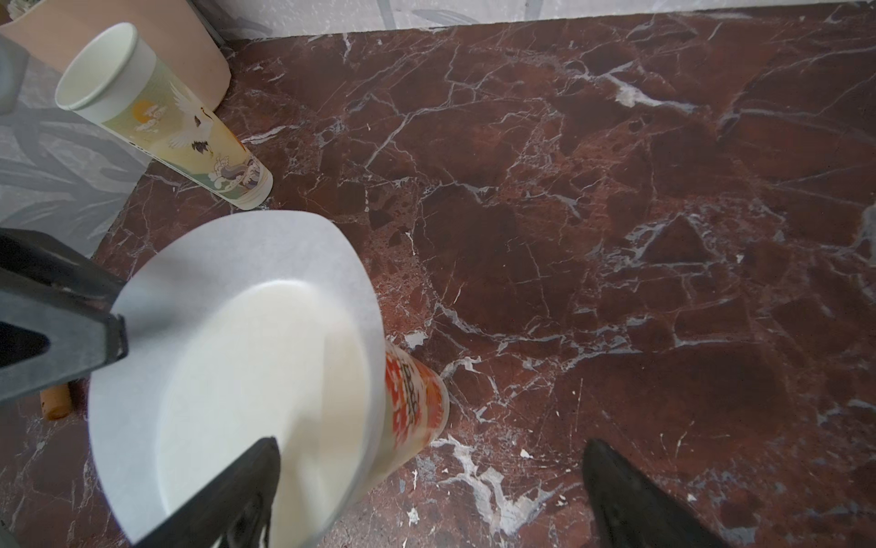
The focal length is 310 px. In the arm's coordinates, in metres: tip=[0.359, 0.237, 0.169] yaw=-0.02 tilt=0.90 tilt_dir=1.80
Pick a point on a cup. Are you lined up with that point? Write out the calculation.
Cup: at (120, 88)
Going straight down, the gripper lands at: (491, 429)
Offset right in the image ≈ -0.261 m
Offset up in the image ≈ 0.236 m
Image right, in the arm's axes = (cos(yaw), sin(yaw)) = (cos(-0.02), sin(-0.02)) = (1.000, -0.020)
Image up, in the arm's axes = (-sin(yaw), cos(yaw)) = (0.020, 1.000)
Move = offset right · image right + offset up · image up = -0.261 · (1.000, -0.020) + 0.236 · (0.020, 1.000) = (-0.256, 0.241) m
New position = tip + move = (0.359, 0.237) + (-0.256, 0.241) = (0.103, 0.478) m
Length of the move = √((-0.256)² + 0.241²) = 0.352 m
Lined up (within 0.02 m)? 0.352 ≥ 0.02, so no
